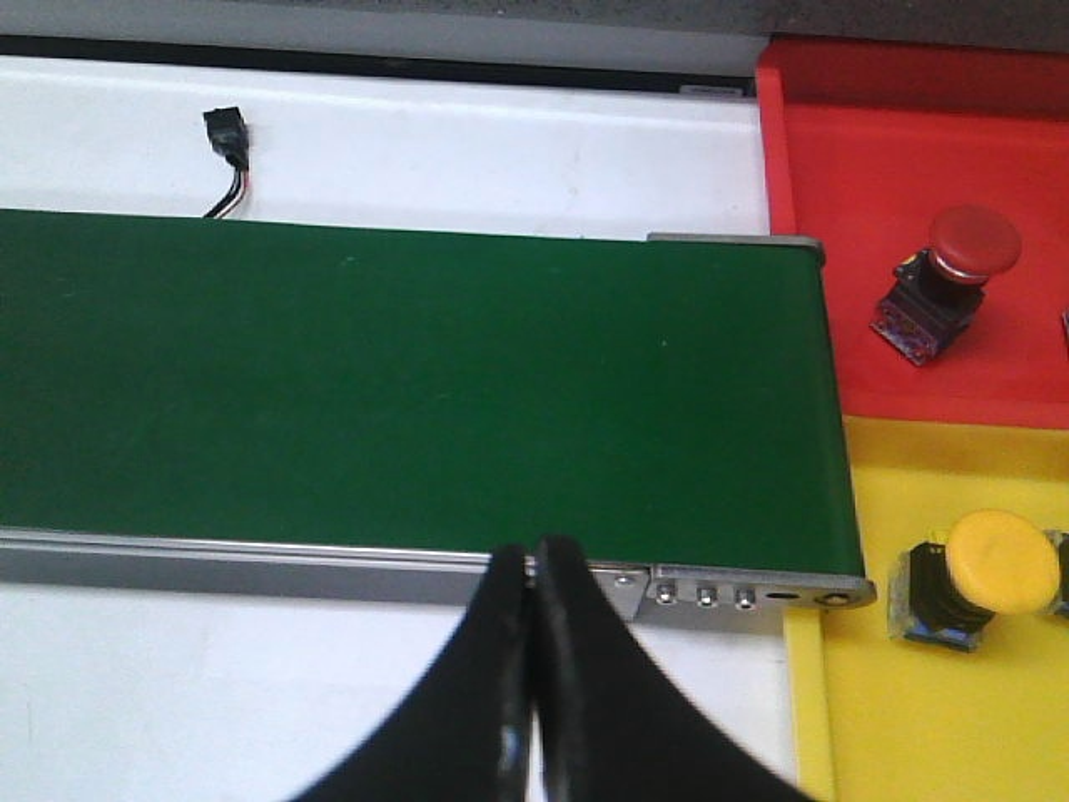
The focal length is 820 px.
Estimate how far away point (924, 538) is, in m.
0.368
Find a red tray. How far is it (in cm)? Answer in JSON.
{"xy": [886, 134], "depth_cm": 49.1}
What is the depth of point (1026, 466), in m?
0.377
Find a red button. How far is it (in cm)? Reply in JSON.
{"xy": [974, 241], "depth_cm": 35.4}
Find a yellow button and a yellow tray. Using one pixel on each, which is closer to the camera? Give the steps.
Yellow button: pixel (1004, 567), depth ≈ 28.4 cm
Yellow tray: pixel (899, 719), depth ≈ 33.1 cm
Compare the depths: 28.4 < 33.1
Closer to the camera: yellow button
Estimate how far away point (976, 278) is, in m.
0.354
